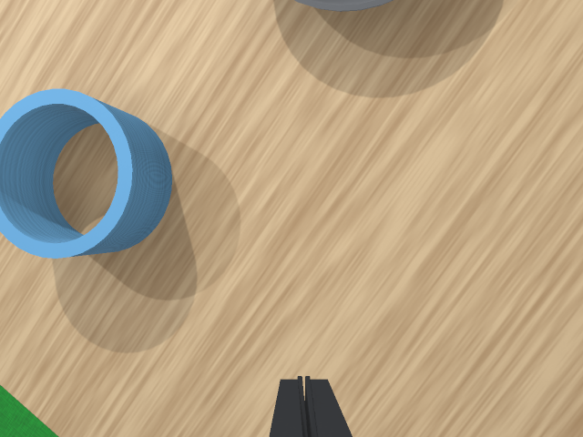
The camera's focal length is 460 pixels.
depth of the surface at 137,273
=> 29.3 centimetres
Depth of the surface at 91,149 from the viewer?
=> 30.0 centimetres
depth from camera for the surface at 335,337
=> 27.0 centimetres
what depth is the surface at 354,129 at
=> 26.9 centimetres
